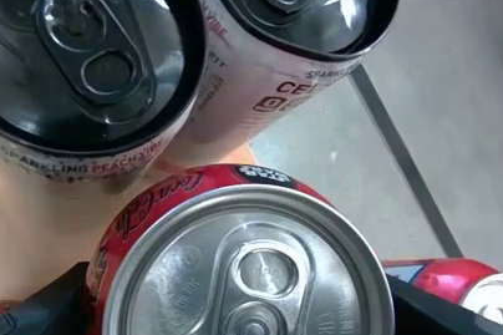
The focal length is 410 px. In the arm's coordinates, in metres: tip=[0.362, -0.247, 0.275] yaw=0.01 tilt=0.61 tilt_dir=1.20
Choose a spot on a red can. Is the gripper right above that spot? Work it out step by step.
Red can: pixel (244, 311)
Where the gripper would land: (235, 284)
Offset right in the image ≈ -0.011 m, ignoring height (the point only appears right of the landing spot because of the viewpoint)
Offset up in the image ≈ -0.007 m
Image right, in the arm's axes = (cos(yaw), sin(yaw)) = (cos(0.01), sin(0.01)) = (1.000, 0.010)
Image up, in the arm's axes = (-sin(yaw), cos(yaw)) = (-0.010, 1.000)
Move = offset right × image right + offset up × image up = -0.011 × (1.000, 0.010) + (-0.007) × (-0.010, 1.000) = (-0.011, -0.007) m
Target = tip + move = (0.362, -0.247) + (-0.011, -0.007) = (0.351, -0.254) m
Distance to move = √((-0.011)² + (-0.007)²) = 0.013 m
Lined up (within 0.02 m)? 0.013 < 0.02, so yes
